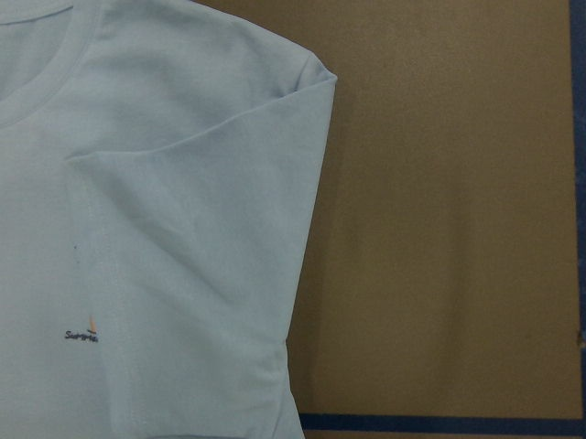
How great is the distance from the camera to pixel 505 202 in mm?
251

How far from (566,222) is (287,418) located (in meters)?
0.199

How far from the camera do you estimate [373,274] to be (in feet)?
0.839

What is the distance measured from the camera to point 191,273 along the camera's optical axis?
0.860 feet

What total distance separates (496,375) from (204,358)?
0.173 metres

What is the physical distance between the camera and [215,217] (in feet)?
0.868

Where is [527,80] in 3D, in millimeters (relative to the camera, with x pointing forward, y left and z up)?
(254, -141, 83)

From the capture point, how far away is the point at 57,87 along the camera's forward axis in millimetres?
278

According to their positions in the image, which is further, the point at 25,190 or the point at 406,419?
the point at 25,190

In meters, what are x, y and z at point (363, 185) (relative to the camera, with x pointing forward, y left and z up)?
(0.259, -0.042, 0.020)

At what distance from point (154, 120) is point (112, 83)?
0.125ft

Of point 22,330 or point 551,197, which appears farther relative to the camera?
point 22,330

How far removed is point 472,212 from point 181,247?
0.178m

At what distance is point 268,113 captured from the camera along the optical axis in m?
0.264

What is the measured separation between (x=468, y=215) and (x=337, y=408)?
0.140 metres

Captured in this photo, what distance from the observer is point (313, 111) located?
0.854ft

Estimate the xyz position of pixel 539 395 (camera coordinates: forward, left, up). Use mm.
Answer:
(244, -142, -103)

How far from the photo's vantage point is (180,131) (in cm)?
27.0

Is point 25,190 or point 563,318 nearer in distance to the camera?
point 563,318

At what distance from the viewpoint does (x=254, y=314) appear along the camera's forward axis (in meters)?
0.257

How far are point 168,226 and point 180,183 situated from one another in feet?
0.092
